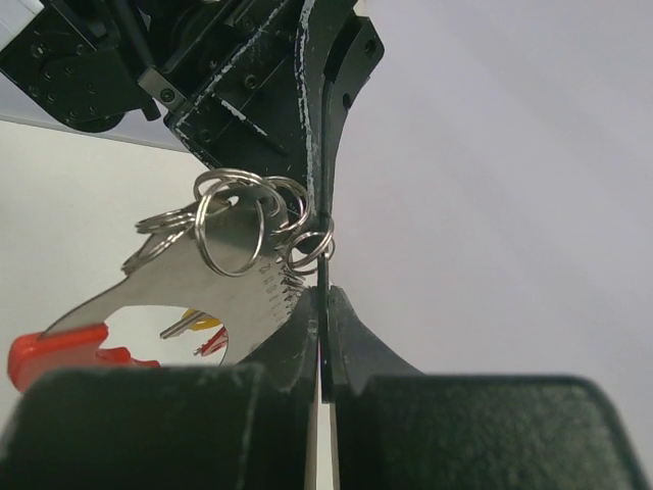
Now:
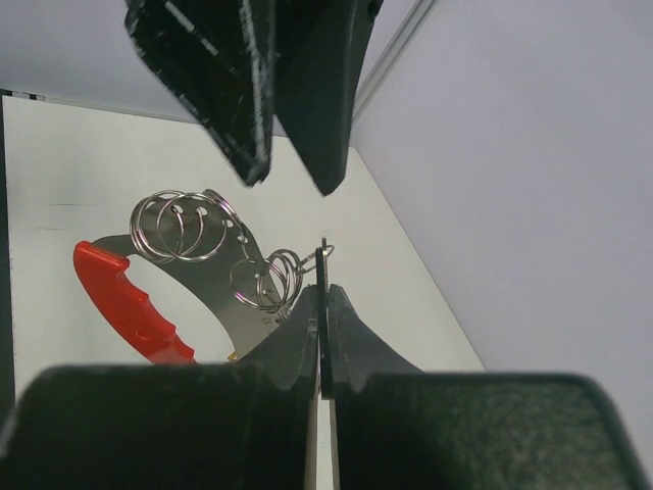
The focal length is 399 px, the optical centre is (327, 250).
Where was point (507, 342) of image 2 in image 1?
[406, 347]
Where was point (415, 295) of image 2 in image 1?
hidden
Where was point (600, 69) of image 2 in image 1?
[473, 107]
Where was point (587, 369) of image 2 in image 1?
[472, 365]
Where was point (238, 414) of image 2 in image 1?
on the gripper
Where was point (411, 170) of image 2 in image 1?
hidden
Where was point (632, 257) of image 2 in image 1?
[502, 267]
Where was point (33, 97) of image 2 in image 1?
out of view
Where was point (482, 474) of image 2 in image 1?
on the gripper
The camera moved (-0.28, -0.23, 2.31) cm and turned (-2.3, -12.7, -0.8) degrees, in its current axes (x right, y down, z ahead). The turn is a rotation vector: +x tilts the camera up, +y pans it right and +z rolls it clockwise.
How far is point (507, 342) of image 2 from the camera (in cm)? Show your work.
Same point in image 1: (406, 347)
Lens distortion: small
Without the rotation = (406, 347) rotated by (2.3, 12.7, 0.8) degrees = (501, 338)
Disparity in x = 501 - 507 = -6 px, too small to triangulate
Estimated depth: about 73.1 cm
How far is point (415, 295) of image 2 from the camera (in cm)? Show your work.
Same point in image 1: hidden, so can't triangulate
Estimated depth: about 79.1 cm
